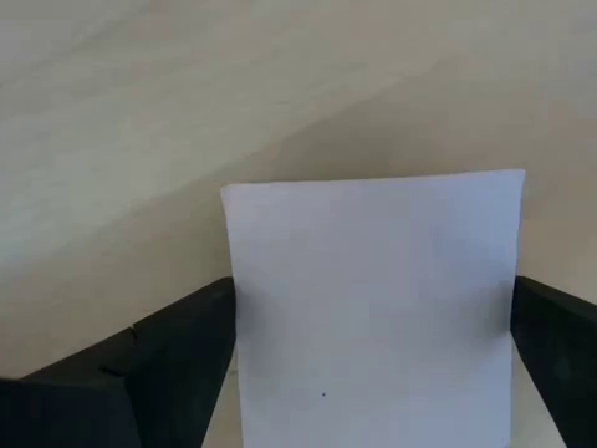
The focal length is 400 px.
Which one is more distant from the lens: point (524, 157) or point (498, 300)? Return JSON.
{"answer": "point (524, 157)"}
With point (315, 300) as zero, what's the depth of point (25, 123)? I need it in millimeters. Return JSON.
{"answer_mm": 29}
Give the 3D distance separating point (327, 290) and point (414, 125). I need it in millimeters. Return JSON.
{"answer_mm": 57}
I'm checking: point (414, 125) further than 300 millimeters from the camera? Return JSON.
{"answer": false}
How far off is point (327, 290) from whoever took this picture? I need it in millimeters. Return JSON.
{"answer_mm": 101}
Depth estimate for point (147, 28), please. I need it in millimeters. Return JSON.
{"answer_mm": 122}
